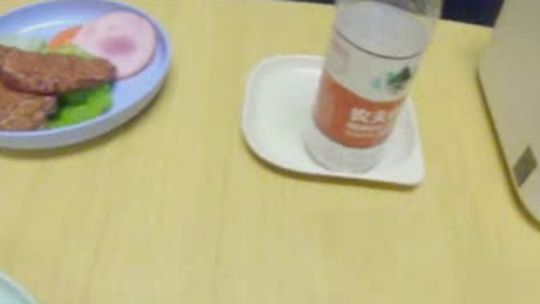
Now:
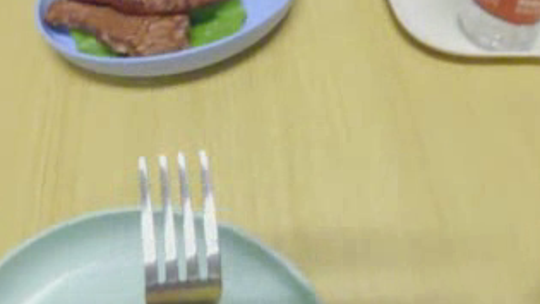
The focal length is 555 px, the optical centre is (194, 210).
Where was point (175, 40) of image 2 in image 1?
[35, 120]
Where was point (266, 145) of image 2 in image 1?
[80, 227]
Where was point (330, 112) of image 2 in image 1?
[146, 206]
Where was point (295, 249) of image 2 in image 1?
out of view
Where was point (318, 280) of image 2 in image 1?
out of view
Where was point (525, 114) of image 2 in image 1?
[337, 232]
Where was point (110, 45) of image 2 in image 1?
out of view
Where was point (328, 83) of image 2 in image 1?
[156, 179]
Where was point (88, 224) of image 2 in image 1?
out of view
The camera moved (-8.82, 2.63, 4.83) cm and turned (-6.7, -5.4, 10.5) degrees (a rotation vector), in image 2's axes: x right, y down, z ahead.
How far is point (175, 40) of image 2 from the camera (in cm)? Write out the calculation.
Same point in image 1: (35, 120)
Lens distortion: too large to triangulate
Depth ≈ 35.9 cm
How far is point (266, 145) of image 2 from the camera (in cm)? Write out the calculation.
Same point in image 1: (80, 227)
Lens distortion: too large to triangulate
Depth ≈ 33.7 cm
